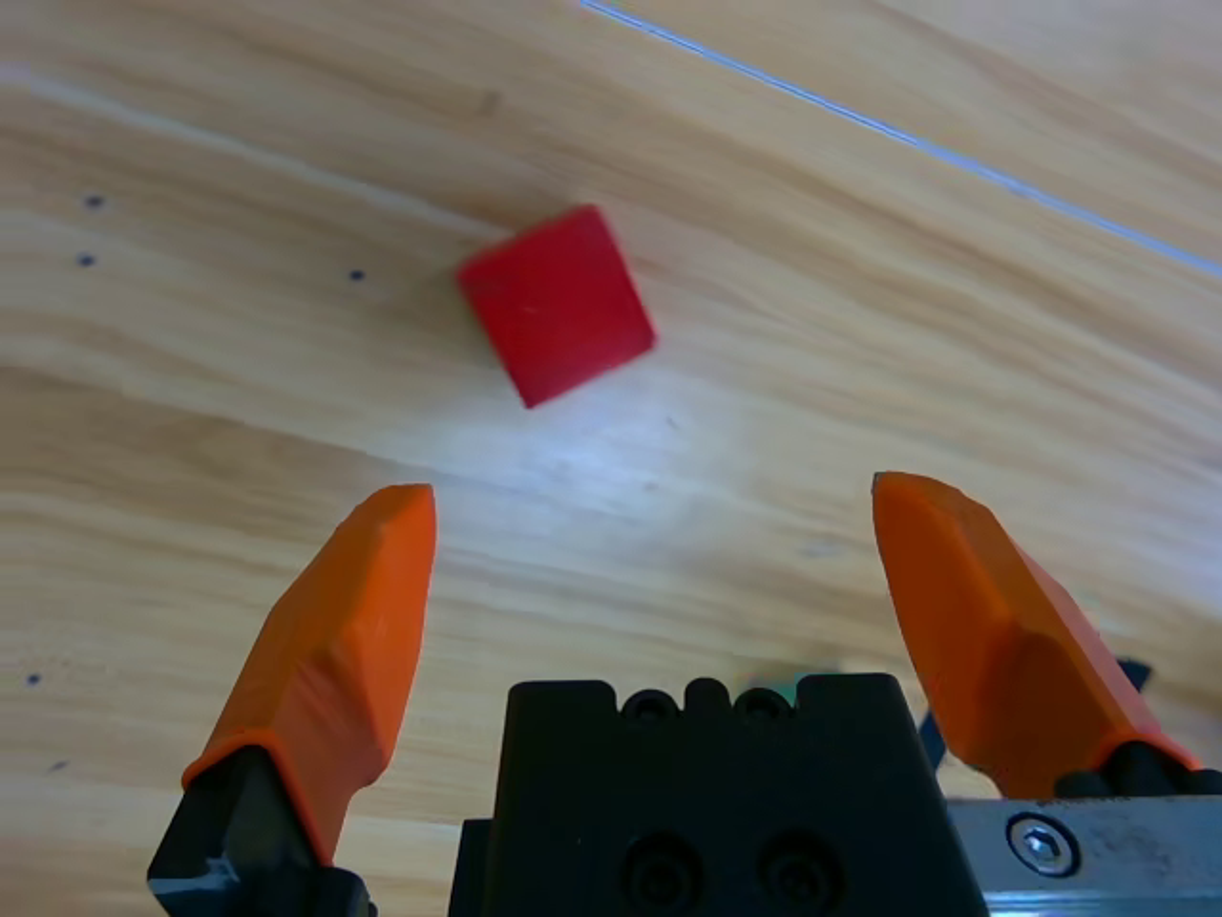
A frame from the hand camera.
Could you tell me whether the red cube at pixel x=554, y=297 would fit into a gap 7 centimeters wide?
yep
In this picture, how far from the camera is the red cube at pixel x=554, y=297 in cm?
Looks like 19.2 centimeters.
